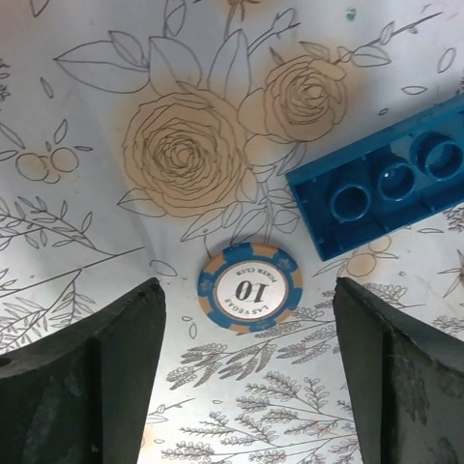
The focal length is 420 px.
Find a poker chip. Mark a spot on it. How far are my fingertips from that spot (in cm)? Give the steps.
Where the fingertips would meet: at (249, 288), depth ≈ 14.9 cm
Poker chip: at (248, 289), depth ≈ 16.1 cm
Ahead = object depth - fingertip depth = 16.1 - 14.9 = 1.2 cm
Right of the fingertips ≈ 0.0 cm
Down from the fingertips ≈ 0.2 cm
Straight-line distance = sqrt(ahead^2 + right^2 + down^2) = sqrt(1.2^2 + 0.0^2 + 0.2^2) = 1.2 cm
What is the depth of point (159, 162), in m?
0.134
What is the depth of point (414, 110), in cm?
13.4
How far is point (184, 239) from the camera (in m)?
0.148
